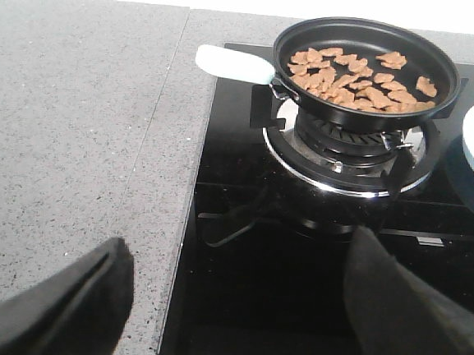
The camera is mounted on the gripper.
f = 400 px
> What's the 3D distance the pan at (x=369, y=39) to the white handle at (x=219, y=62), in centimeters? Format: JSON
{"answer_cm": 20.3}
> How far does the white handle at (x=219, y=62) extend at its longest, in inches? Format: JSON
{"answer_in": 2.5}
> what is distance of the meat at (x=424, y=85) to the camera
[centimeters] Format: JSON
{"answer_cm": 37.8}
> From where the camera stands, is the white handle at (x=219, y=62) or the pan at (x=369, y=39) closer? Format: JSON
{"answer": "white handle"}
